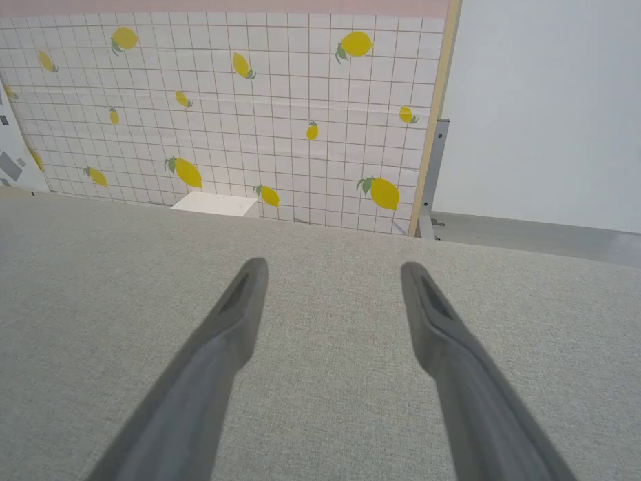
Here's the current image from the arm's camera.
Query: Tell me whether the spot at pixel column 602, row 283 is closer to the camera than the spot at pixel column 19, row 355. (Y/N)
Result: N
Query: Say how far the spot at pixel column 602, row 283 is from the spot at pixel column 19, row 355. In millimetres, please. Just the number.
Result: 574
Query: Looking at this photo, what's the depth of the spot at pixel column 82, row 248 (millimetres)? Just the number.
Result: 399
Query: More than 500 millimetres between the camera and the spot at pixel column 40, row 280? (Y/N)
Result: N
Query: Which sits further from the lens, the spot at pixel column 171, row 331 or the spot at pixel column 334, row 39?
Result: spot at pixel column 334, row 39
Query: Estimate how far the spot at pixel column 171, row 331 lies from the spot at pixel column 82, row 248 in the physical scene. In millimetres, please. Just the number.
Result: 198
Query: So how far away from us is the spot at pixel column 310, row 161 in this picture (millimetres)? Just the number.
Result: 922
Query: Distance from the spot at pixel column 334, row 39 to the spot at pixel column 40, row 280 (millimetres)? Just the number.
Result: 719
